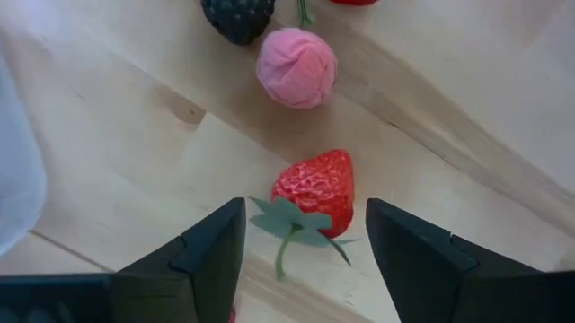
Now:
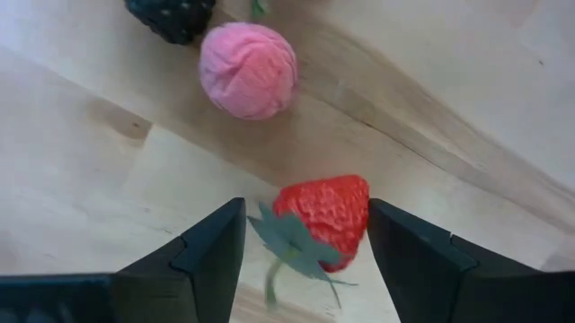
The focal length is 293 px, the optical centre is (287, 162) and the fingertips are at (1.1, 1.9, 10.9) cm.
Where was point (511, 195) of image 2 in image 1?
[520, 197]
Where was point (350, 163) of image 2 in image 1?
[375, 157]
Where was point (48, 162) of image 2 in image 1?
[113, 142]
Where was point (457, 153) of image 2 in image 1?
[471, 155]
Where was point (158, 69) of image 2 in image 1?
[217, 65]
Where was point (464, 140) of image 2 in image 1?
[477, 143]
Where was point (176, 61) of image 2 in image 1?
[233, 60]
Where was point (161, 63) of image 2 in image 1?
[219, 61]
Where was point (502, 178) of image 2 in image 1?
[512, 181]
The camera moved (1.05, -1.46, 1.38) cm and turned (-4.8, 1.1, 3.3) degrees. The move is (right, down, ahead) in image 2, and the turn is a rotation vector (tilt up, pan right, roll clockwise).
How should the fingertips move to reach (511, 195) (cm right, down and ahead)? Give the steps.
In image 1: (520, 197)
Lens distortion: small
Corrected for the turn = (520, 197) rotated by (4.8, -1.1, -3.3) degrees = (511, 159)
Disparity in y = 159 - 195 = -36 px
Pixels from centre = 159 - 162 = -3 px
Depth = (focal length * move down - pixels from centre * move ahead) / disparity = (293 * (-1.46) - (-3) * 1.38) / (-36) = (-427.78 - (-4.14)) / (-36) = -423.64 / (-36) = 11.8 cm
Right of the camera = (x - centre x) * depth / focal length = (511 - 287) * 11.8 / 293 = 9.0 cm
Down from the camera = (y - centre y) * depth / focal length = (195 - 162) * 11.8 / 293 = 1.3 cm
Offset = (right, down, depth) - fingertips = (9.0, 1.3, 11.8) - (1.1, 1.9, 10.9) = (7.9, -0.6, 0.9) cm
Between the fingers? no
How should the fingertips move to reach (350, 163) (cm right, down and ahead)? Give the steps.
In image 1: (375, 157)
Lens distortion: small
Corrected for the turn = (375, 157) rotated by (4.8, -1.1, -3.3) degrees = (368, 128)
Disparity in y = 128 - 163 = -35 px
Pixels from centre = 128 - 162 = -34 px
Depth = (focal length * move down - pixels from centre * move ahead) / disparity = (293 * (-1.46) - (-34) * 1.38) / (-35) = (-427.78 - (-46.92)) / (-35) = -380.86 / (-35) = 10.9 cm
Right of the camera = (x - centre x) * depth / focal length = (350 - 287) * 10.9 / 293 = 2.3 cm
Down from the camera = (y - centre y) * depth / focal length = (163 - 162) * 10.9 / 293 = 0.0 cm
Offset = (right, down, depth) - fingertips = (2.3, 0.0, 10.9) - (1.1, 1.9, 10.9) = (1.2, -1.9, 0.0) cm
Between the fingers? maybe
